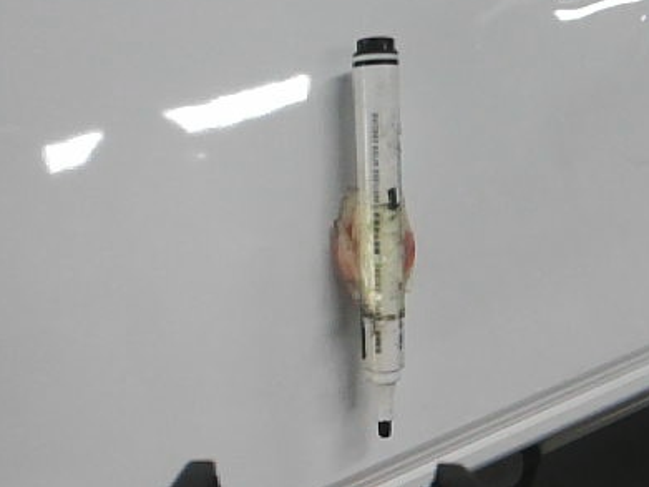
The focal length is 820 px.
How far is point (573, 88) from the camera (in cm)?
32.5
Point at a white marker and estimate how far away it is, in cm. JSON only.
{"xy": [375, 63], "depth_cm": 27.0}
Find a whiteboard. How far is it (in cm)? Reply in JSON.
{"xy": [65, 295], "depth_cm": 26.6}
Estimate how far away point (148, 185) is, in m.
0.269
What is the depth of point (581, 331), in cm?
34.8
